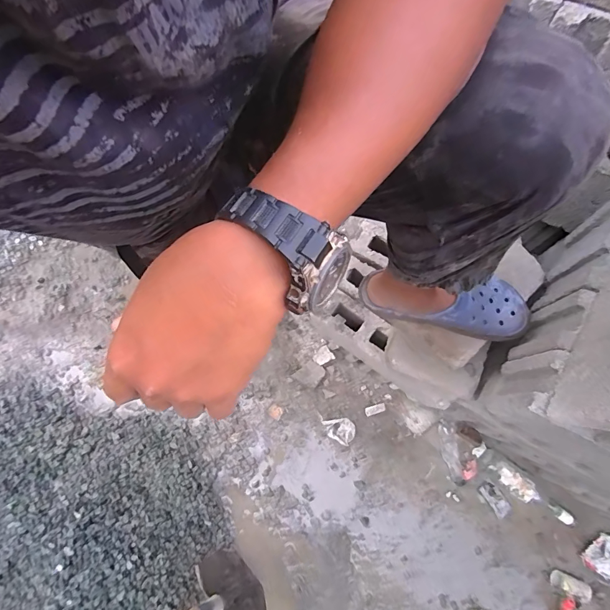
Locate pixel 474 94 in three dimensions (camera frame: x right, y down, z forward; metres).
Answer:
(0.104, -0.129, 0.233)

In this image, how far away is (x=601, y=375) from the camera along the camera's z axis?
0.43 m

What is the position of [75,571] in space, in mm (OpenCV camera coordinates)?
(-607, 706, 1002)

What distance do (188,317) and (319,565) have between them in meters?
1.22

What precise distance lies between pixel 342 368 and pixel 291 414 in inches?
9.03

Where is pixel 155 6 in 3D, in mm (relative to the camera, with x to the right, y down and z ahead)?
(-66, -133, 168)

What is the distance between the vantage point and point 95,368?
132.3cm

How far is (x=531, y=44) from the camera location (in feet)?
0.75

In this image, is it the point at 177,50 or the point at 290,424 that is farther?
the point at 290,424

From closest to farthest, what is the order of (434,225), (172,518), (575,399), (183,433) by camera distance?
(434,225)
(575,399)
(172,518)
(183,433)

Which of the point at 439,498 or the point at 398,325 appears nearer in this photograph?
the point at 398,325

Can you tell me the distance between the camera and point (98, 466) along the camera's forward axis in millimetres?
1166

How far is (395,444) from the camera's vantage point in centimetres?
120.6

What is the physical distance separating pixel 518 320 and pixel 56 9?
694 millimetres

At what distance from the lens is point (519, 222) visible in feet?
0.97

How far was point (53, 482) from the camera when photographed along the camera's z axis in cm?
112.5

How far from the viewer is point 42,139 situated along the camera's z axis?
0.19 meters

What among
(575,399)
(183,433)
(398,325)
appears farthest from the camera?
(183,433)

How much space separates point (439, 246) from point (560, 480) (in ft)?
3.29

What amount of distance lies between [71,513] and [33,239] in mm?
1002

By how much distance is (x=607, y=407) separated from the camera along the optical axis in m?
0.39

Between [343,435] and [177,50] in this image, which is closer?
[177,50]

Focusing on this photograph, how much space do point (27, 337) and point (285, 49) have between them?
146.3cm
